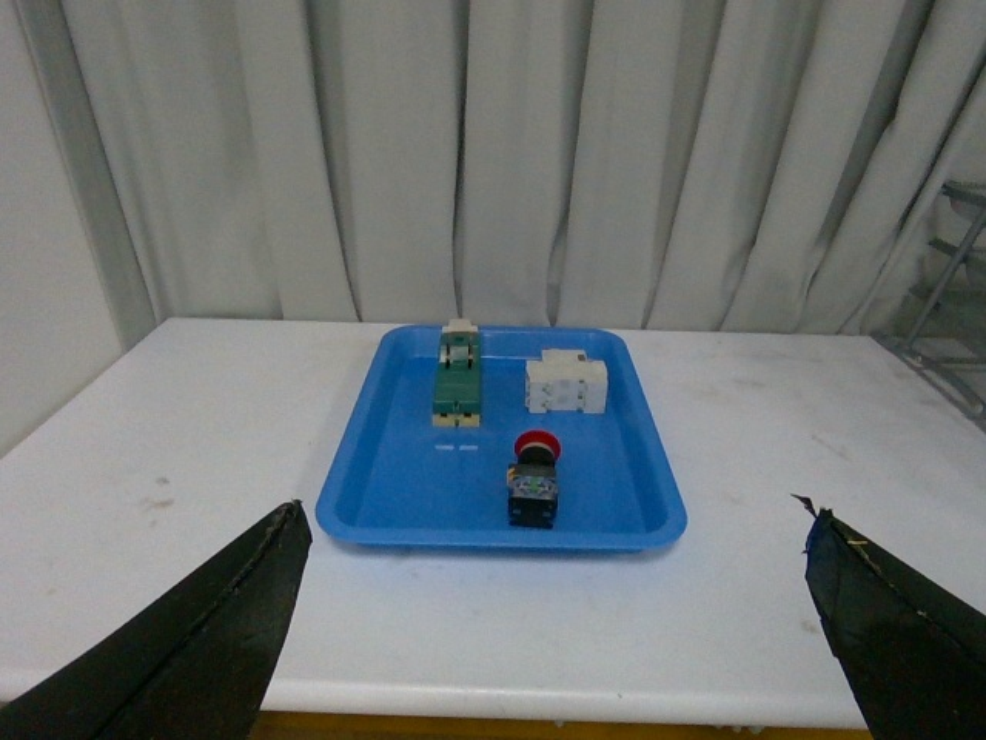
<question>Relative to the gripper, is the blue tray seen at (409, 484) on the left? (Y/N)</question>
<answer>Y</answer>
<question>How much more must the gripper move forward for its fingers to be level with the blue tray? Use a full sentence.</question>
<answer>Depth-wise, along the approach, the blue tray lies in front of the fingers by 314 mm.</answer>
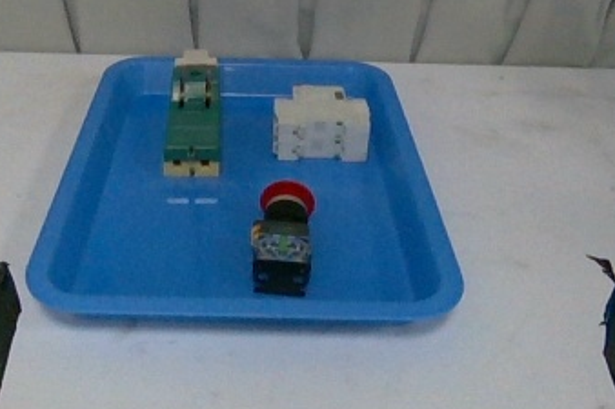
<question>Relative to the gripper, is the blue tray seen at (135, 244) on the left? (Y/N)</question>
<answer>Y</answer>
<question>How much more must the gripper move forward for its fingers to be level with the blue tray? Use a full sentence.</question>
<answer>Depth-wise, along the approach, the blue tray lies in front of the fingers by 315 mm.</answer>
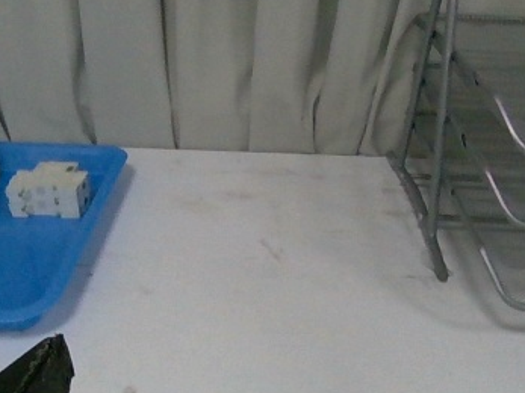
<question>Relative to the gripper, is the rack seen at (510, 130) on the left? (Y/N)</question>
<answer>N</answer>
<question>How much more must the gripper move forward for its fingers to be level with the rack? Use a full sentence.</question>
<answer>Depth-wise, along the approach, the rack lies in front of the fingers by 331 mm.</answer>
